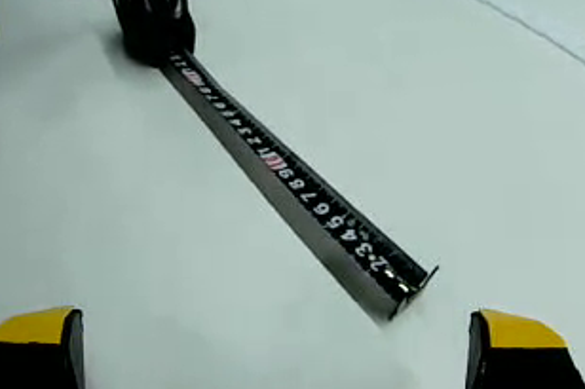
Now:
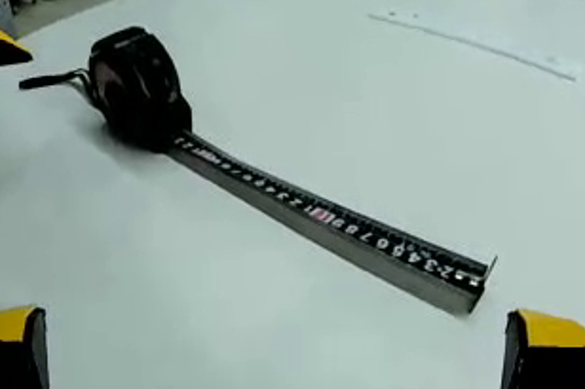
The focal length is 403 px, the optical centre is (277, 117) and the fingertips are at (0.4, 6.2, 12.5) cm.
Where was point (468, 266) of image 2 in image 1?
[405, 265]
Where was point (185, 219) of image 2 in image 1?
[148, 133]
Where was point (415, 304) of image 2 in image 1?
[332, 287]
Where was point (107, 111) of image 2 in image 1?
[120, 20]
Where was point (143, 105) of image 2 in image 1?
[143, 17]
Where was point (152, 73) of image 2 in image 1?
out of view
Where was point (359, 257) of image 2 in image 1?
[294, 216]
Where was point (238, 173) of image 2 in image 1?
[214, 100]
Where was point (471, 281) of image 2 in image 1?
[401, 285]
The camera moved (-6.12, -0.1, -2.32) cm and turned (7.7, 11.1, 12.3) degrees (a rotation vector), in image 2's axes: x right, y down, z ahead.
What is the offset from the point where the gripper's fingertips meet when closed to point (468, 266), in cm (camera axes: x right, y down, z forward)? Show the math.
Match in image 1: (405, 265)
Lens distortion: too large to triangulate
Depth ≈ 18.8 cm
Right of the camera ≈ 10.3 cm
Down from the camera ≈ 8.0 cm
From the fingertips = (right, down, depth) − fingertips = (10.3, 8.0, 18.8) − (0.4, 6.2, 12.5) = (9.9, 1.8, 6.3) cm
Between the fingers? no
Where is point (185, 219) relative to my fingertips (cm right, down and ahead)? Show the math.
Match in image 1: (148, 133)
Lens distortion: small
Without the rotation = (148, 133) rotated by (-7.7, -11.1, -12.3) degrees = (65, 231)
Parallax in x = 65 − 185 = -120 px
Pixels from centre = 65 − 277 = -212 px
Depth = (focal length × move right − pixels from centre × move ahead) / parallax = (403 × (-6.12) − (-212) × (-2.32)) / (-120) = (-2466.36 − 491.84) / (-120) = -2958.2 / (-120) = 24.7 cm
Right of the camera ≈ -5.9 cm
Down from the camera ≈ 6.5 cm
From the fingertips = (right, down, depth) − fingertips = (-5.9, 6.5, 24.7) − (0.4, 6.2, 12.5) = (-6.3, 0.3, 12.2) cm
Between the fingers? no
